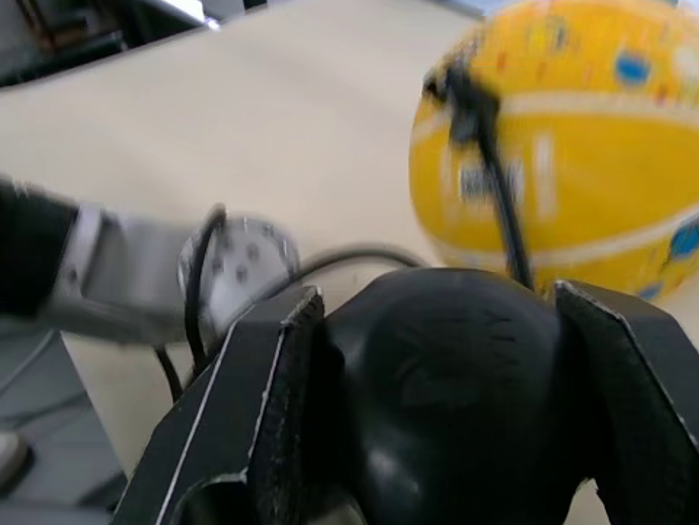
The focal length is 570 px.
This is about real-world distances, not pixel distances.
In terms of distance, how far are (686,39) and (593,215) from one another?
84 mm

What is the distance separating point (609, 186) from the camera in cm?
22.4

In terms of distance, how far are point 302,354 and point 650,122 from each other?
0.199 metres

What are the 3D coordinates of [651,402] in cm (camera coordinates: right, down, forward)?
(3.4, 1.6, 6.2)

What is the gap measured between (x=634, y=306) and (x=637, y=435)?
1.9 cm

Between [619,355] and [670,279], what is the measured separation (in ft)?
0.683

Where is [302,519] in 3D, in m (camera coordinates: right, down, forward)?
(-0.006, 0.036, 0.080)

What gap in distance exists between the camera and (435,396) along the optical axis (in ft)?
0.241

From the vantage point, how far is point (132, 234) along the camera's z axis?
0.907 ft

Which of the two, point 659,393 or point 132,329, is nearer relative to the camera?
point 659,393

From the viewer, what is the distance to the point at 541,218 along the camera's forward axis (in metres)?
0.235

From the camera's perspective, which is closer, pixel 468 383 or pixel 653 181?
pixel 468 383

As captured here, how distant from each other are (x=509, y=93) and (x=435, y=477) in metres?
0.202

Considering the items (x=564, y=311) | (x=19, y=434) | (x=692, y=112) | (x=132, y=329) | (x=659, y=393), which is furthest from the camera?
(x=19, y=434)

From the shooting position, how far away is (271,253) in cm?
27.5

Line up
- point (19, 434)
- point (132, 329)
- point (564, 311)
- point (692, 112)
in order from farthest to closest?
point (19, 434)
point (132, 329)
point (692, 112)
point (564, 311)

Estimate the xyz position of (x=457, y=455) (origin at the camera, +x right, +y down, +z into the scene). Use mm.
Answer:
(13, 24, 69)

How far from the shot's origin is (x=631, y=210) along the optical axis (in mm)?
226

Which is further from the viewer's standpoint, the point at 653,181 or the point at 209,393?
the point at 653,181

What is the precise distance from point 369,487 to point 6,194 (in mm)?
242

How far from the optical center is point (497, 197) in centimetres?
20.8

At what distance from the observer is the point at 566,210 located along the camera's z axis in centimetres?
23.0

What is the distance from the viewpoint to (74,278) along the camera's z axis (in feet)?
0.846
